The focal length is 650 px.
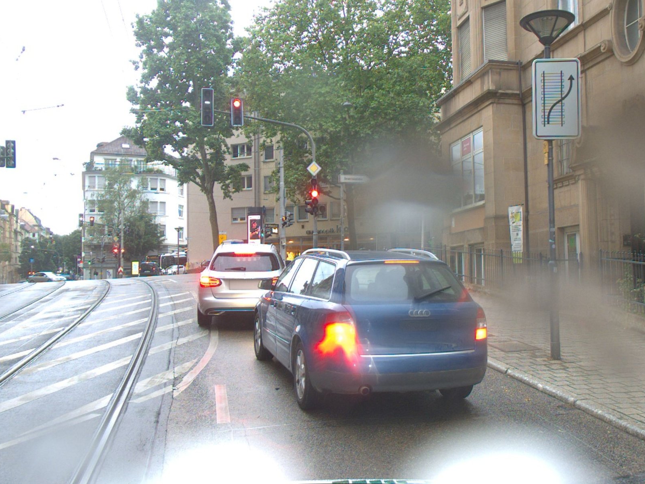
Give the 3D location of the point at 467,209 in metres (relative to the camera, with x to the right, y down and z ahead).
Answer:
(4.46, -0.96, 19.93)

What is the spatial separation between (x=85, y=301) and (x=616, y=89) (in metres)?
14.3

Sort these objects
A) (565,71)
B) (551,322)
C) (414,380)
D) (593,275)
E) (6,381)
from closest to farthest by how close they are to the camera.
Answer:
(414,380)
(6,381)
(565,71)
(551,322)
(593,275)

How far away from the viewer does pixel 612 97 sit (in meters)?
14.3

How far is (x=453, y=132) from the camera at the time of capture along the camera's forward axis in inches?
826

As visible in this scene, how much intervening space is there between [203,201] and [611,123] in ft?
180

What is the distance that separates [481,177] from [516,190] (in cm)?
383

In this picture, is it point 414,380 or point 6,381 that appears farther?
point 6,381

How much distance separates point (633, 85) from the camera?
44.5 ft

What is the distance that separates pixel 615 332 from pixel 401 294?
19.7 feet

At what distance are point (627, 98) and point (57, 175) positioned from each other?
2927 cm

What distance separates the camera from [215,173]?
52982mm

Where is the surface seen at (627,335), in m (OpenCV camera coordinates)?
(4.63, 1.35, 9.70)

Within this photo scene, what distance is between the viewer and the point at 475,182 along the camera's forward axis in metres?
19.4

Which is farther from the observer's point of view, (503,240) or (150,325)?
(503,240)

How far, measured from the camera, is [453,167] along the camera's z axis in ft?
69.8

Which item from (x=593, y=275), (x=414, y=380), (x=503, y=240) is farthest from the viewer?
(x=503, y=240)

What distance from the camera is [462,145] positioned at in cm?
2034

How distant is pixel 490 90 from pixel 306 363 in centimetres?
1367

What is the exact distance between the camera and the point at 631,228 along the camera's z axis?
14134 millimetres

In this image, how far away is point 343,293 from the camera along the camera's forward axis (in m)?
5.53

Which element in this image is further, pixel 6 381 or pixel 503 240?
pixel 503 240

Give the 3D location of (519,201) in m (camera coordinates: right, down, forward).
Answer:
(5.52, -1.08, 18.03)
